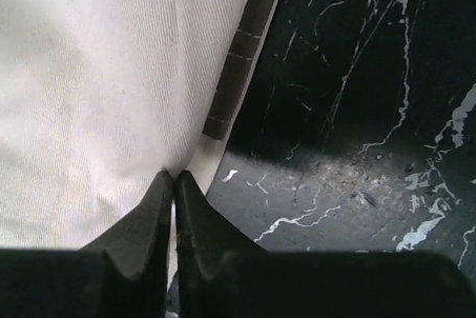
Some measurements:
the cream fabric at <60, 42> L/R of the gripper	left
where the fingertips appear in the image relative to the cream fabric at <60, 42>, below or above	below
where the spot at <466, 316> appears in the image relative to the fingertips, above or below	below
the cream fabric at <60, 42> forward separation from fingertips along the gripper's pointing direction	0.048 m
